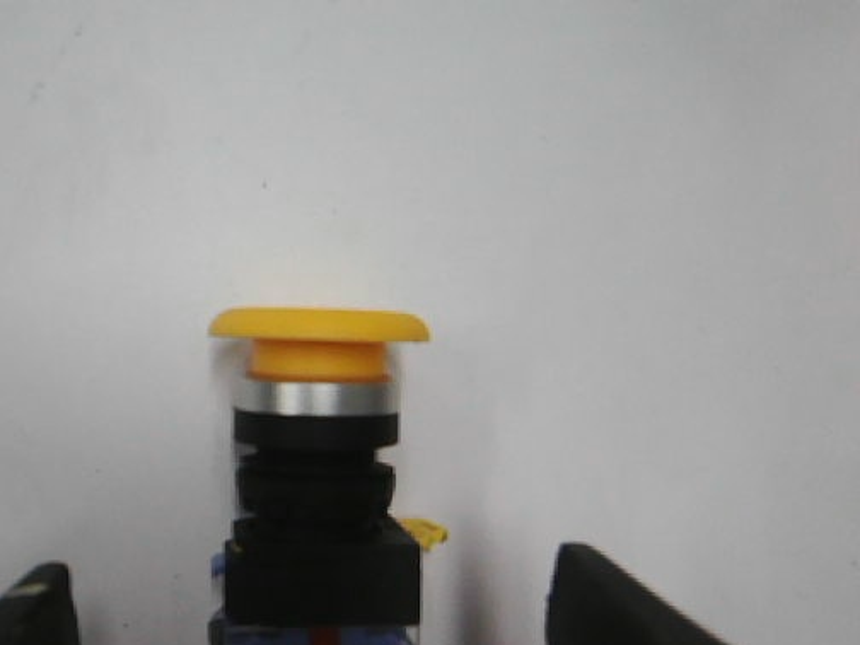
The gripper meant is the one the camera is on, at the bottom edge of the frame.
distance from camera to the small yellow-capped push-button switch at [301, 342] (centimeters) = 12.9
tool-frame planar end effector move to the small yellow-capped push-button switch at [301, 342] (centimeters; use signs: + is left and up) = (0.3, 3.3)
